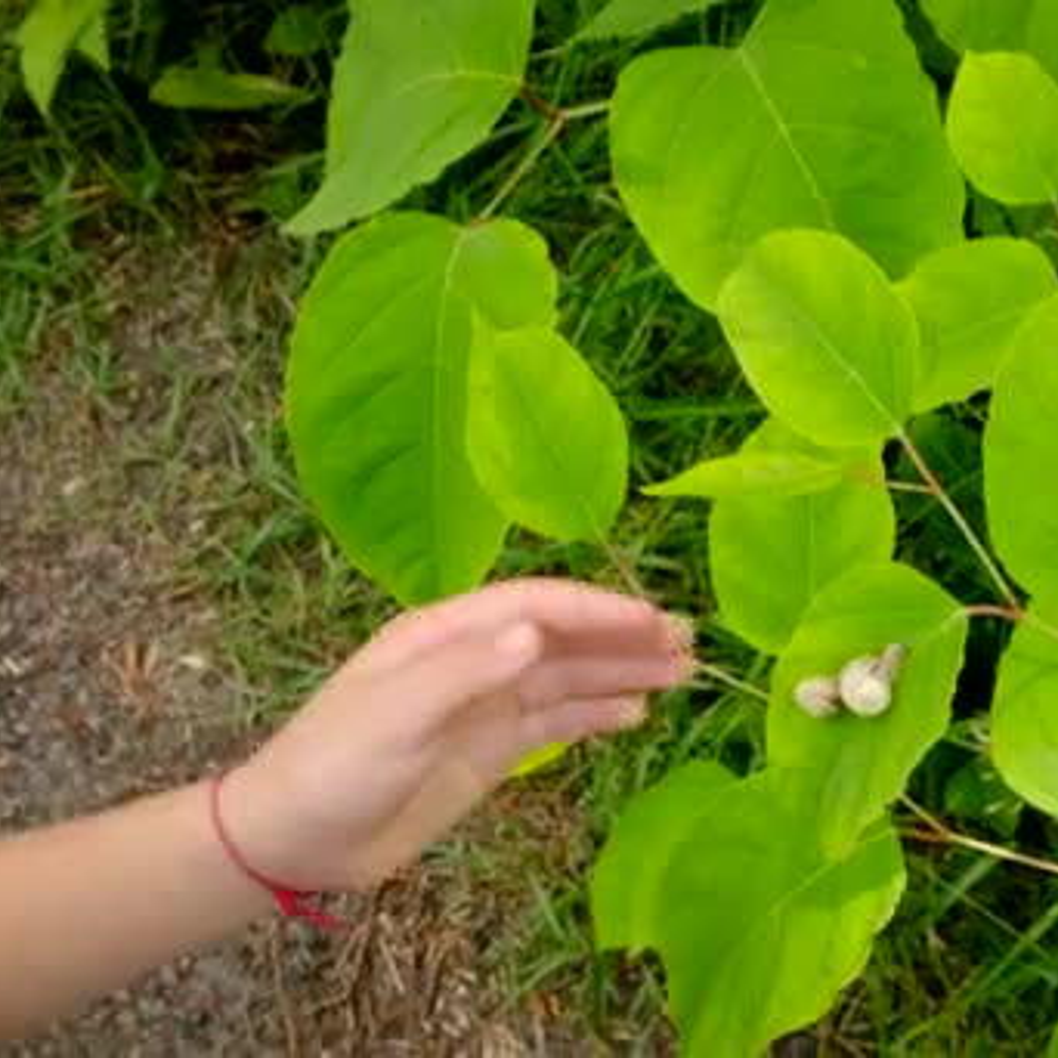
Okay, and how long is the green leaf seen at <406, 391> (metres)? Just the number.
0.102

How far away does the red string bracelet sit from the point where this was shot (metres)? Just the number.
0.982

Report the point-to-point distance between the red string bracelet seen at <276, 889> and the green leaf seen at <406, 391>. (in metres) Just the number.
0.201

